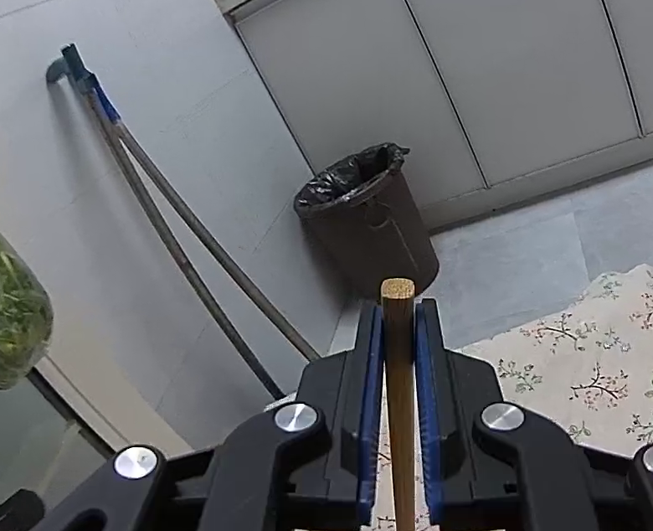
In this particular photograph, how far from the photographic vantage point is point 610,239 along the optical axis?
96.4cm

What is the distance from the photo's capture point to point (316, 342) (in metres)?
1.152

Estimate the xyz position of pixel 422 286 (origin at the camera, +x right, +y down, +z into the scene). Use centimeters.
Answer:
(21.9, 5.1, 117.8)

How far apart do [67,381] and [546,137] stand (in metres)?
1.074

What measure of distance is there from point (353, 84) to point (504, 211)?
49.5 cm

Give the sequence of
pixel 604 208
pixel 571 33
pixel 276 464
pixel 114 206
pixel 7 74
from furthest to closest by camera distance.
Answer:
pixel 604 208, pixel 571 33, pixel 114 206, pixel 7 74, pixel 276 464

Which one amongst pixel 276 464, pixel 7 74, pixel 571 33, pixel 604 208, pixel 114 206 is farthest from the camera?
pixel 604 208

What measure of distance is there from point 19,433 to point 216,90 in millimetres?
817

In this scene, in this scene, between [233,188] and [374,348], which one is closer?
[374,348]

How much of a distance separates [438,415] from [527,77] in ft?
3.661

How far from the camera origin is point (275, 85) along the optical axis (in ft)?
3.955

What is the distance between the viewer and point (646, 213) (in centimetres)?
95.0

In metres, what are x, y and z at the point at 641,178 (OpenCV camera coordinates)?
(0.737, -0.187, 1.038)

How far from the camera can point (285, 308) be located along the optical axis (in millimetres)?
1081

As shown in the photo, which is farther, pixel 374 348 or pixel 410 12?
pixel 410 12

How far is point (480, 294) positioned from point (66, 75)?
0.895 metres

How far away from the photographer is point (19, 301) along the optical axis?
1.095 feet

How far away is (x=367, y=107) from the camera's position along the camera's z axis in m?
1.175

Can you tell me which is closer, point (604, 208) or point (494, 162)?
point (604, 208)

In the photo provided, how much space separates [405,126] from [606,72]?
490mm

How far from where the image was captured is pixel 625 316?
1.494 feet

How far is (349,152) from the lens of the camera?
1260 mm

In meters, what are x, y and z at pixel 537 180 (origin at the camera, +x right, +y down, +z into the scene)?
(0.511, -0.200, 1.166)
